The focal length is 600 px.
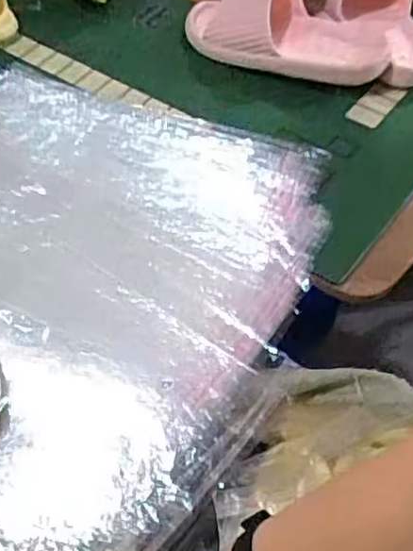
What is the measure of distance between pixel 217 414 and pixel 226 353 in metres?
0.061

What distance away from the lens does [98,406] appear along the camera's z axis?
512 mm

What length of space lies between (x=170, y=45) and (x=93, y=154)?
0.878 ft

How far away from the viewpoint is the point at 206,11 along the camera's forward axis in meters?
0.912

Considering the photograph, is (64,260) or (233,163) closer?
(64,260)

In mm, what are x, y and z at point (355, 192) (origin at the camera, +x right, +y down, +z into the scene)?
(172, -89, 789)

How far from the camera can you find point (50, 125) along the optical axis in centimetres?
72.3

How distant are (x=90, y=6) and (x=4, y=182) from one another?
371mm

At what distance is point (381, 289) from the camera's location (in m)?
0.655

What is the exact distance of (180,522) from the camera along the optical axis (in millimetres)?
457

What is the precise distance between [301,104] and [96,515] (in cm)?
57.0

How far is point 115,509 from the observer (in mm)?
465

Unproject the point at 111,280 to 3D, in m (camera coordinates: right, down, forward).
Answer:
(-0.093, 0.007, 0.588)

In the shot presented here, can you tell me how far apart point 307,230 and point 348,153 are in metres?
0.165

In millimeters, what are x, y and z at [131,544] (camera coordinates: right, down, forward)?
(-59, 215, 447)

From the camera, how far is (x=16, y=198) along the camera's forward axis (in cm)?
64.9

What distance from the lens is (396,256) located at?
0.683m

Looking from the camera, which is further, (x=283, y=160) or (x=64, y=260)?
(x=283, y=160)

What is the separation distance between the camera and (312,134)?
79.0cm

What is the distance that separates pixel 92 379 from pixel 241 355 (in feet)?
0.446
